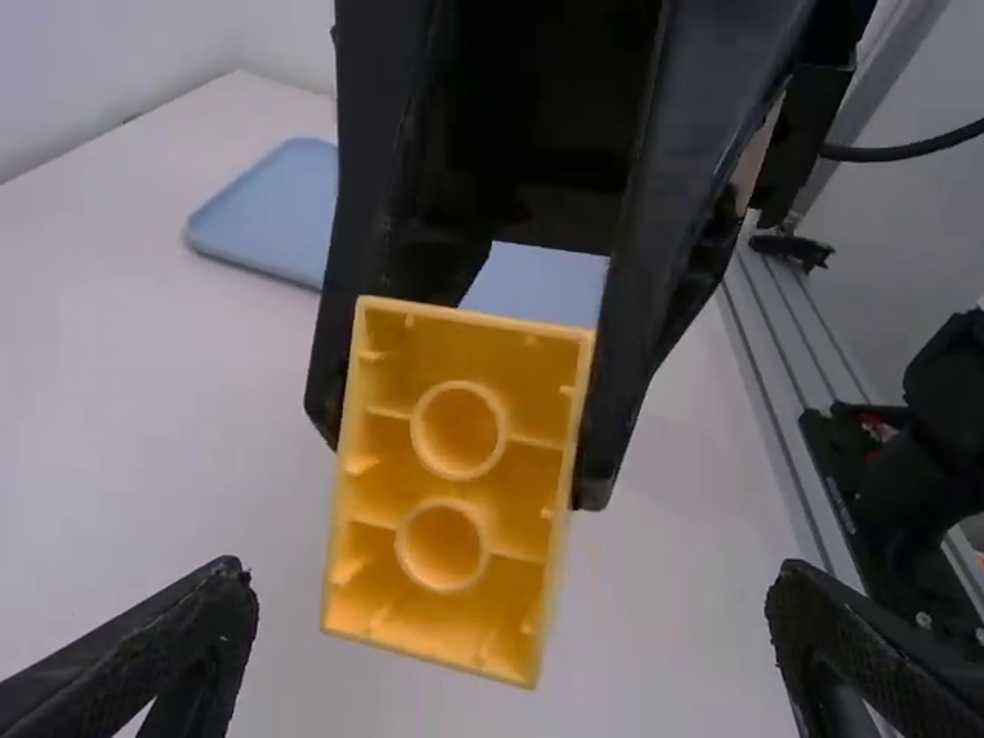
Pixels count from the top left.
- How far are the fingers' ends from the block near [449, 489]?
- roughly 1.0 inches
